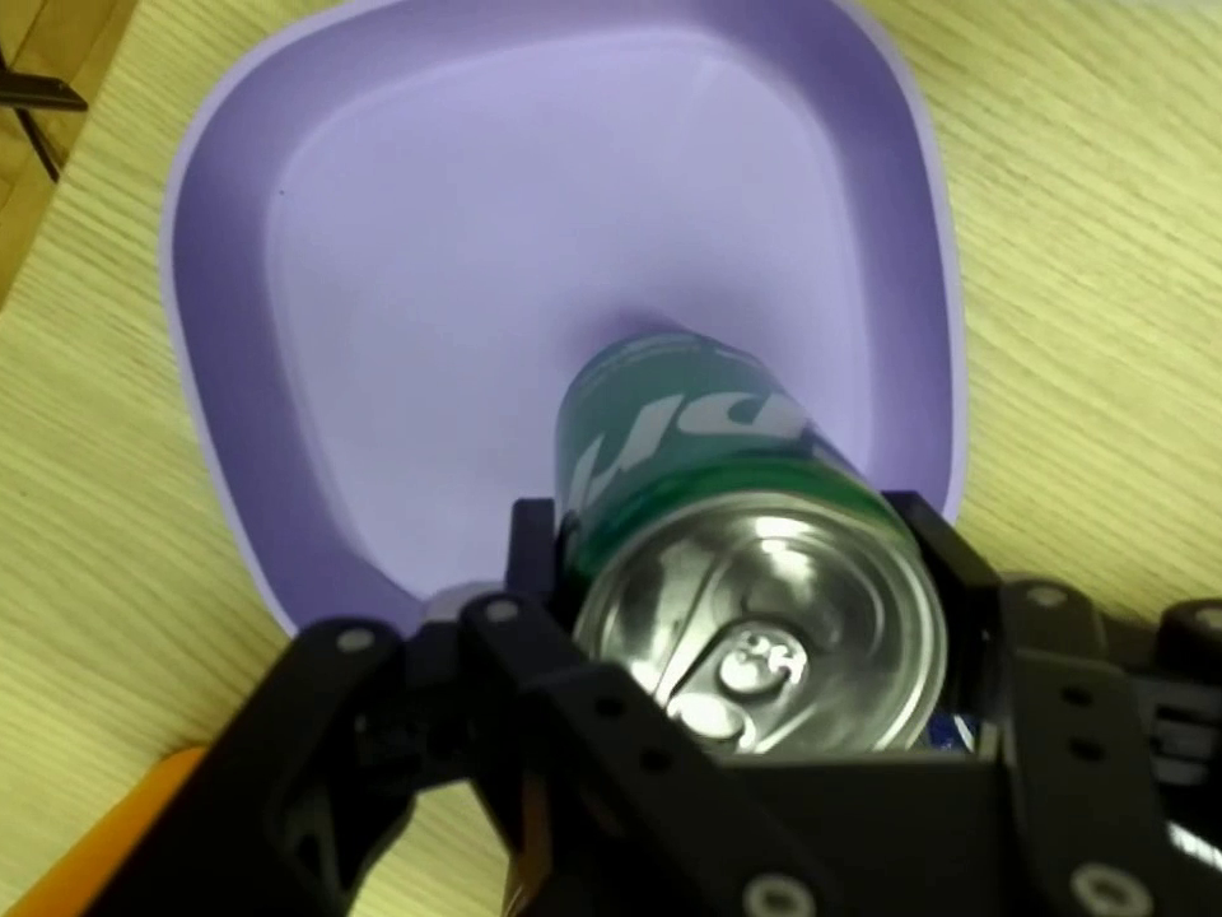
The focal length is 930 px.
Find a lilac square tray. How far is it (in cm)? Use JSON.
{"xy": [495, 182], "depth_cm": 23.5}
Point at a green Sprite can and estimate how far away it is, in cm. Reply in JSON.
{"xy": [745, 575], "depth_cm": 13.6}
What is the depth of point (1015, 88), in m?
0.220
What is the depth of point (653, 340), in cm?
21.5
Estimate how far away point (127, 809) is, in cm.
26.3
